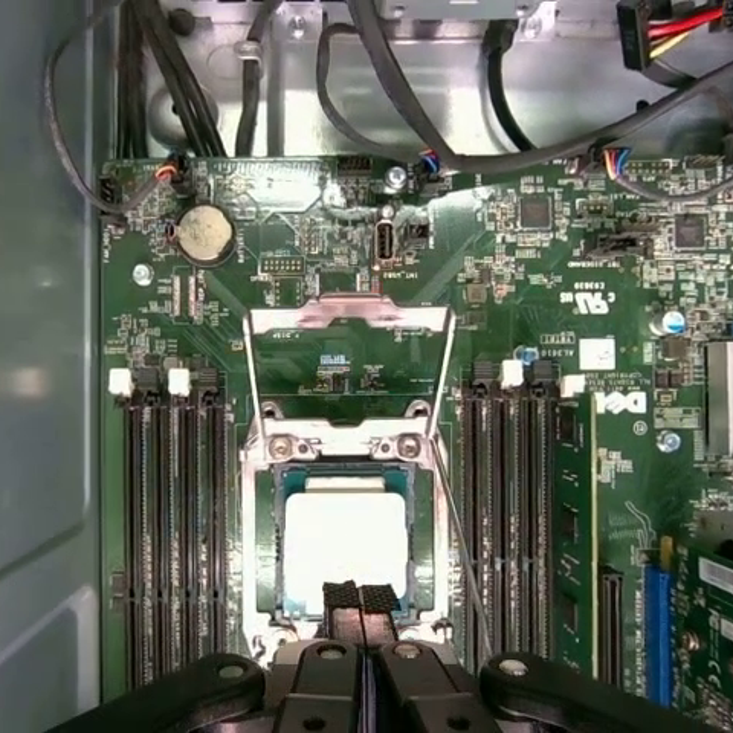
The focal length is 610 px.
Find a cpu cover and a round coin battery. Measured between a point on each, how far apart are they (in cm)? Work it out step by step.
Cpu cover: at (350, 316), depth ≈ 22.3 cm
Round coin battery: at (199, 231), depth ≈ 21.9 cm
Offset across the image ≈ 6.3 cm
Depth offset = 22.3 - 21.9 = 0.4 cm
Distance = sqrt(offset across the image^2 + depth offset^2) = sqrt(6.3^2 + 0.4^2) = 6.3 cm
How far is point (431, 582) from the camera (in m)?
0.221
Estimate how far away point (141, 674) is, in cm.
21.8
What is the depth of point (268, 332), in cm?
22.3
